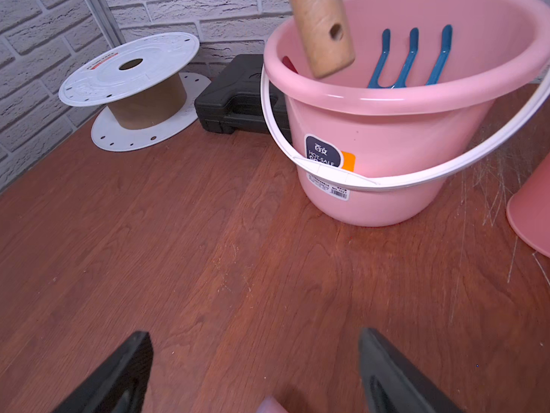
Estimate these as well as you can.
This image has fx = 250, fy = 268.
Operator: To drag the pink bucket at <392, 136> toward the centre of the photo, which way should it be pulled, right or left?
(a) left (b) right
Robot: a
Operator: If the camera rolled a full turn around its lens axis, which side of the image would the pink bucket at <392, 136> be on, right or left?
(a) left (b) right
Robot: b
